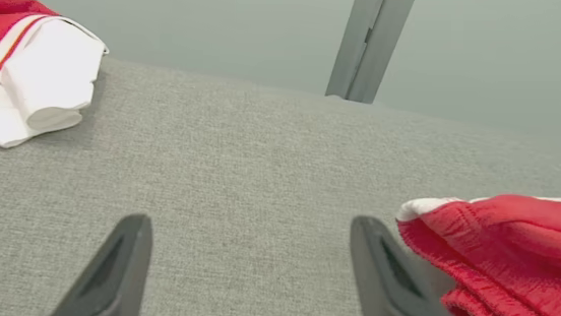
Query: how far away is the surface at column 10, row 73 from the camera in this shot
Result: 28.0 centimetres
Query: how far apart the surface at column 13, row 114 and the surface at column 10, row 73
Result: 3.1 centimetres
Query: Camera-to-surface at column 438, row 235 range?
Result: 22.8 centimetres
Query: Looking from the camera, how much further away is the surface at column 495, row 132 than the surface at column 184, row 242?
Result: 21.5 centimetres
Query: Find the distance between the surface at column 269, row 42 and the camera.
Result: 69.3 centimetres
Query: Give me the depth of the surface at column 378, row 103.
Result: 76.0 centimetres
